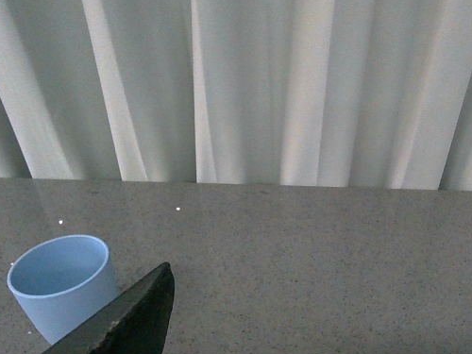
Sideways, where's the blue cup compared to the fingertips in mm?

239 millimetres left

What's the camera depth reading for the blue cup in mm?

372 millimetres

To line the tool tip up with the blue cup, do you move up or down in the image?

down

